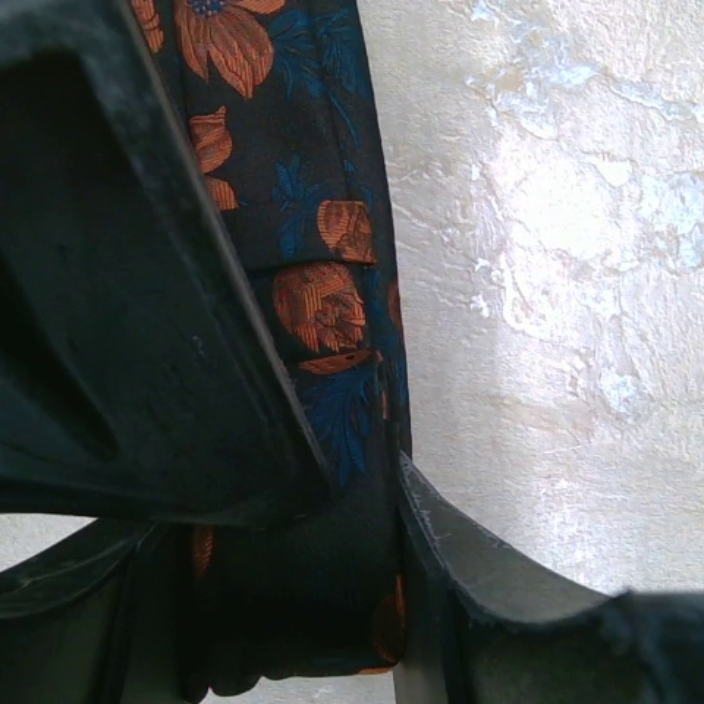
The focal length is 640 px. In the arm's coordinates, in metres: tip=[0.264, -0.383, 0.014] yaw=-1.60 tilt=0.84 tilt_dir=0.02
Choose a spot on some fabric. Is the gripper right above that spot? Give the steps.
Fabric: at (263, 62)
Spot straight below the gripper: (302, 459)
Error right in the image: about -0.008 m
Error up in the image: about 0.088 m
Image right, in the arm's axes = (cos(yaw), sin(yaw)) = (cos(-1.60), sin(-1.60)) = (-0.029, -1.000)
Image up, in the arm's axes = (-sin(yaw), cos(yaw)) = (1.000, -0.029)
Move = error right * image right + error up * image up = -0.008 * (-0.029, -1.000) + 0.088 * (1.000, -0.029) = (0.088, 0.005) m
Target = tip + move = (0.264, -0.383) + (0.088, 0.005) = (0.352, -0.378) m
Length of the move = sqrt(0.088^2 + 0.005^2) = 0.088 m
Lined up (within 0.02 m)? 0.088 >= 0.02, so no
